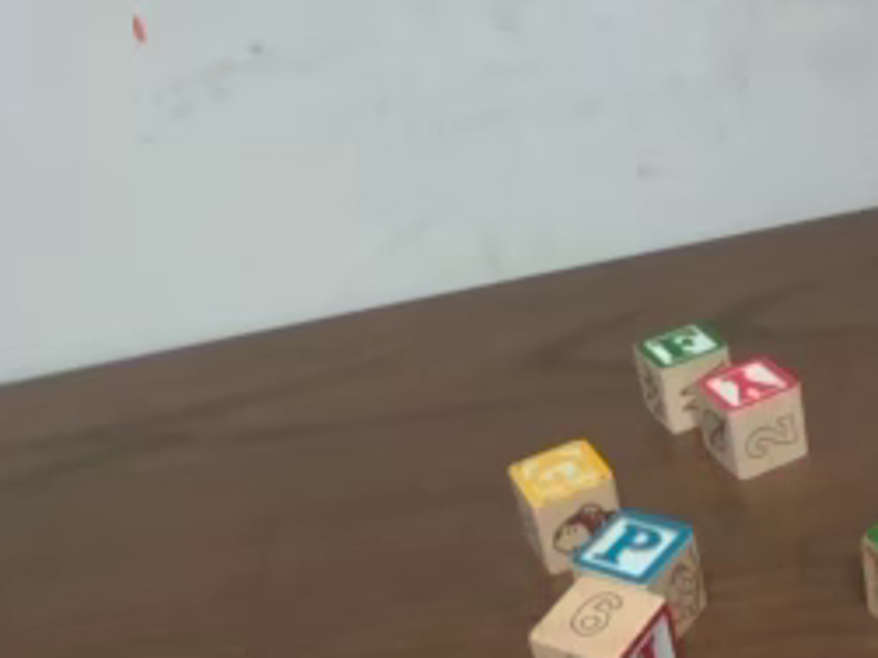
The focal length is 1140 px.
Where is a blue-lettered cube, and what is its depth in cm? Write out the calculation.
Position in the image: (638, 554)
Edges: (603, 531), (705, 593)
Span in the image = sqrt((705 - 603)^2 + (593 - 531)^2) = 119 px
Physical span ≈ 3.7 cm
Depth = focal length * physical span / span in the image = 1140 * 3.7 / 119 = 35.4 cm
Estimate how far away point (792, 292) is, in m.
0.54
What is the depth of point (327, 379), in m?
0.56
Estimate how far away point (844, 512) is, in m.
0.39
